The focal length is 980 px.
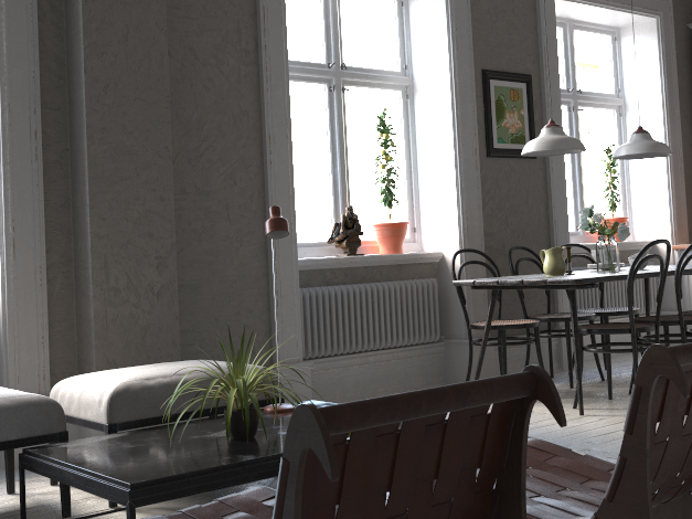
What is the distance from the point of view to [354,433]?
58.7 inches

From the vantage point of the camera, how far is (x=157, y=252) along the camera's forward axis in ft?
16.1

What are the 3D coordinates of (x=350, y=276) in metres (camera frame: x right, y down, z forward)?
(0.03, 0.11, 6.24)

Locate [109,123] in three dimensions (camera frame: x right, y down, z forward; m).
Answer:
(-1.16, -0.67, 4.77)

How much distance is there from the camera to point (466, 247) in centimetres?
658

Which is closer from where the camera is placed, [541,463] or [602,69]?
[541,463]

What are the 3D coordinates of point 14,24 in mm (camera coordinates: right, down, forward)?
(-1598, -1131, 4648)

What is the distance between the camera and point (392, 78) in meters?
6.72

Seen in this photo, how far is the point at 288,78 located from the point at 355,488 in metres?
4.40

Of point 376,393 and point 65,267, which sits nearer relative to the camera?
point 65,267

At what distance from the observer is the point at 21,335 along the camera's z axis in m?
4.65

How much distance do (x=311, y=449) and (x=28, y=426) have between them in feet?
7.91

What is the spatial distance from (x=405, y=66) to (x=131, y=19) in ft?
8.13

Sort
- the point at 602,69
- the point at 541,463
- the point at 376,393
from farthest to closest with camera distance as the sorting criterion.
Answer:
the point at 602,69
the point at 376,393
the point at 541,463

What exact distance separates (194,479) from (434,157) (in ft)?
13.5

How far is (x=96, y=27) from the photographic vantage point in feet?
15.5

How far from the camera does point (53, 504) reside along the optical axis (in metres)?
3.88

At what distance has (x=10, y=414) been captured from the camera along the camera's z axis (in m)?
3.54

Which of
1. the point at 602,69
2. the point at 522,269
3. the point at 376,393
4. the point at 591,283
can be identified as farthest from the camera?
the point at 602,69

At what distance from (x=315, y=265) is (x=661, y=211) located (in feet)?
11.9

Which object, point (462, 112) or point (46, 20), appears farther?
point (462, 112)

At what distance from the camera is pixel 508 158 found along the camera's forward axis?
6.91m

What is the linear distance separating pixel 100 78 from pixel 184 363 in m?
1.49
